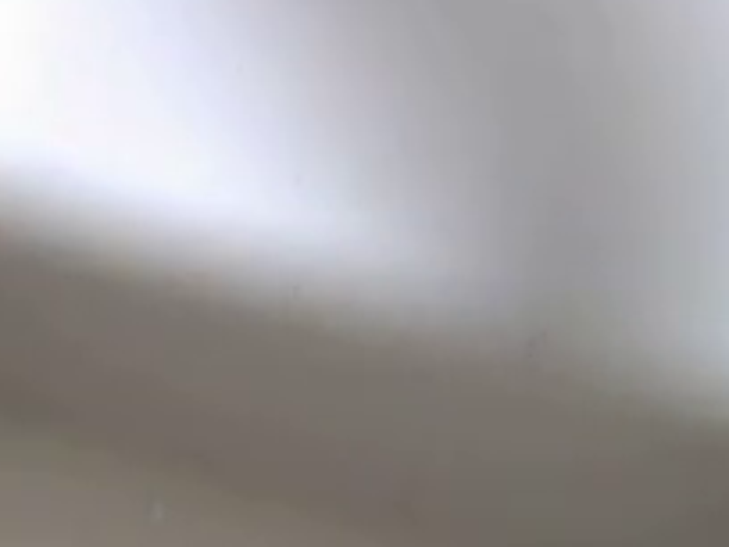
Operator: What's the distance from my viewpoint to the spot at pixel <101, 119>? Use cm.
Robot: That's 35.8 cm.
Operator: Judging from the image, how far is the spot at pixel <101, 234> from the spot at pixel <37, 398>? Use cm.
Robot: Around 6.0 cm.
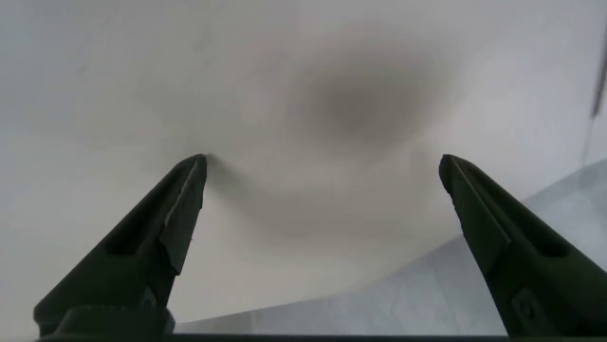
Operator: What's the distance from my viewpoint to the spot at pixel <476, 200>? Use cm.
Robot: That's 9.7 cm.
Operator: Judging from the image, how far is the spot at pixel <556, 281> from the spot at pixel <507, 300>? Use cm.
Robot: Around 1.9 cm.
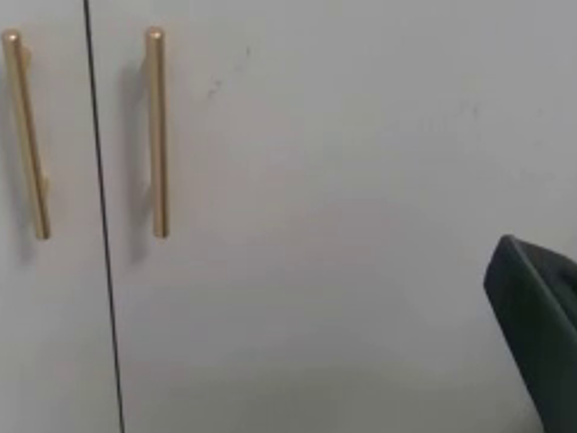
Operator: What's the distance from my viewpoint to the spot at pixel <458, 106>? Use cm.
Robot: That's 50.0 cm.
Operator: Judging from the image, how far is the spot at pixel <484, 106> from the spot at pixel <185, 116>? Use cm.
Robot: Around 17.8 cm.
